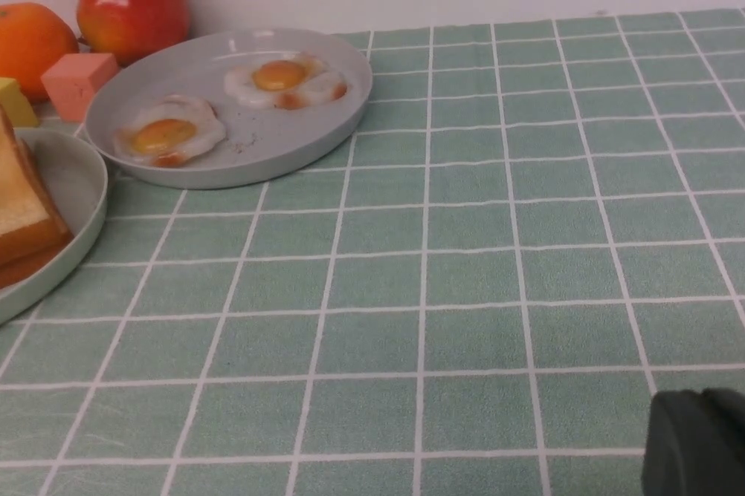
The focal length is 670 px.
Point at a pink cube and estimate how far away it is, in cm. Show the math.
Pixel: (81, 73)
Endpoints: (55, 108), (94, 53)
Apparent size = √((94 − 55)² + (108 − 53)²) = 67 px
True size ≈ 4.7 cm
Distance = focal length × true size / apparent size = 670 × 4.7 / 67 = 47.0 cm
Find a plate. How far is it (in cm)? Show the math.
Pixel: (279, 138)
Endpoints: (88, 137), (372, 81)
Apparent size = √((372 − 88)² + (137 − 81)²) = 289 px
True size ≈ 18.4 cm
Distance = focal length × true size / apparent size = 670 × 18.4 / 289 = 42.7 cm
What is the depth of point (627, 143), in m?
0.408
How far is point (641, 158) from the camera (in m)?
0.396
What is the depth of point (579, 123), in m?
0.429
